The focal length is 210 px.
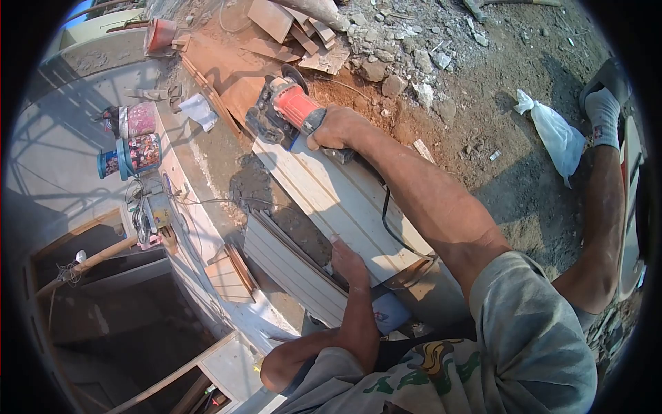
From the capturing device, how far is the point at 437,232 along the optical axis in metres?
0.217

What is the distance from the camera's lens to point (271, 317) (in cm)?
87.4

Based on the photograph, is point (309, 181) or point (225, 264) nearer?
point (309, 181)

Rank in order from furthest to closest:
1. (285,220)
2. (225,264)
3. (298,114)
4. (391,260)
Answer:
(225,264) > (285,220) > (391,260) > (298,114)

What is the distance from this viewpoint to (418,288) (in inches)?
16.91

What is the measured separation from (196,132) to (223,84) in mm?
621

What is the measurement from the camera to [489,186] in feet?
1.239

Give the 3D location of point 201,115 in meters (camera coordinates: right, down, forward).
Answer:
(-0.678, -0.505, 0.875)

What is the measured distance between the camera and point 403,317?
19.54 inches

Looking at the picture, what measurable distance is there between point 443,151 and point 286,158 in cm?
37.4

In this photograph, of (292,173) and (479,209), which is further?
(292,173)

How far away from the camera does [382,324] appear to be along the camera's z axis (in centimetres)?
47.7

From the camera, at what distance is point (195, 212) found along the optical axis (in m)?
1.009

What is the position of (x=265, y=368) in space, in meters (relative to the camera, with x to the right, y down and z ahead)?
(-0.140, 0.339, 0.349)

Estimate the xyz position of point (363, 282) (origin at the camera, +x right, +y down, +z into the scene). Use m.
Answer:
(0.069, 0.152, 0.437)

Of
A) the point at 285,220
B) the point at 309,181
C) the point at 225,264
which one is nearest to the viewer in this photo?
the point at 309,181

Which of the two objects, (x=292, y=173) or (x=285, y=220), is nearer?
(x=292, y=173)

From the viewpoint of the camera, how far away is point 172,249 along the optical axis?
160.4 centimetres

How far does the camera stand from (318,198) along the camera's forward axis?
48.9 centimetres

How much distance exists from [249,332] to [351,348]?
122.0 cm

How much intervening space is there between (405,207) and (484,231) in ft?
0.329

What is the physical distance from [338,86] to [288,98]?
18.8 centimetres

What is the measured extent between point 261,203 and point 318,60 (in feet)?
1.810
